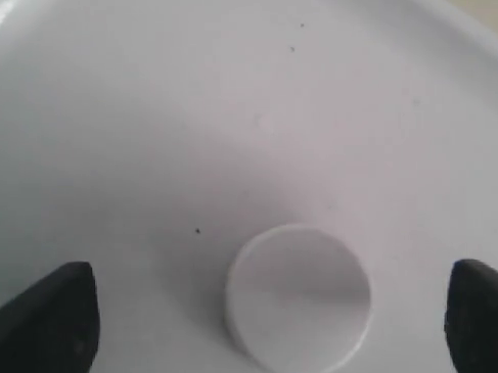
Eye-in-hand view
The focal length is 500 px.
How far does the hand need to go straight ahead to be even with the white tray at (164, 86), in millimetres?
59
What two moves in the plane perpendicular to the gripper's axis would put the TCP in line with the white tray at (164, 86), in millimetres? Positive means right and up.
(-34, 39)
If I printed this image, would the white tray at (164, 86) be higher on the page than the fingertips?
yes
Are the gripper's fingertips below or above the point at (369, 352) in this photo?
above
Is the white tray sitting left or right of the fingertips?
left
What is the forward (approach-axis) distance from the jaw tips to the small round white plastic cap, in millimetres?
21
